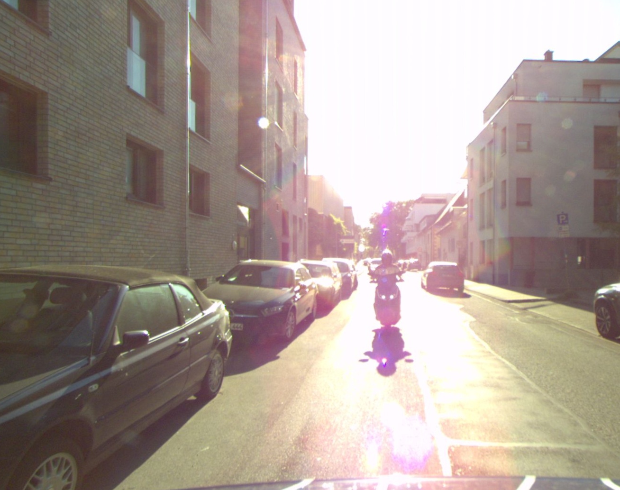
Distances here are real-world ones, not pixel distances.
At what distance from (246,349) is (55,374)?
5.32m

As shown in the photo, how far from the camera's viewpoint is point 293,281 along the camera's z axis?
9238 mm

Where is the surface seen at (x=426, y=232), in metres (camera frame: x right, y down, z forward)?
(18.87, -1.91, 66.56)

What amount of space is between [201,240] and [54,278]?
519 centimetres

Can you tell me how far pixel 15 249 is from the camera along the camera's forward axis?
21.6 ft

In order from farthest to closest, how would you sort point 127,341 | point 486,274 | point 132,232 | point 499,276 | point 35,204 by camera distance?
point 486,274 > point 499,276 > point 132,232 > point 35,204 > point 127,341

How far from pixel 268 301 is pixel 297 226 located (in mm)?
17186

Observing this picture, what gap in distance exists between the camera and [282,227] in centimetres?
2130

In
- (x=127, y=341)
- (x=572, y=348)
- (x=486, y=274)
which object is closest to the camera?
(x=127, y=341)

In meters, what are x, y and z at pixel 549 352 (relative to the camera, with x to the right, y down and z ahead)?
(4.37, 1.96, 7.18)

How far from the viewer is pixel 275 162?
805 inches

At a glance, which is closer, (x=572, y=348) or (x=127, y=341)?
(x=127, y=341)

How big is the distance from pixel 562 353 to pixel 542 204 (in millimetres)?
16985

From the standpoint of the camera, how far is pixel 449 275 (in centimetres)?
1865

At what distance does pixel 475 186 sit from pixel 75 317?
96.1 ft

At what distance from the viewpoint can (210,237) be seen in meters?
13.0

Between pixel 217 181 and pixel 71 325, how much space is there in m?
10.6

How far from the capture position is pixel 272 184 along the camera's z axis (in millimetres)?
19645

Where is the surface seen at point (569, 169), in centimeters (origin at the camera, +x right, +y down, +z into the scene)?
(1391, -405, 2122)

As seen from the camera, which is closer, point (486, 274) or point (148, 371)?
point (148, 371)

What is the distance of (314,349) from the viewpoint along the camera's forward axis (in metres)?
8.01

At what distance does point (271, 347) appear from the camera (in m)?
7.76

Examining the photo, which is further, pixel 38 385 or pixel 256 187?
pixel 256 187
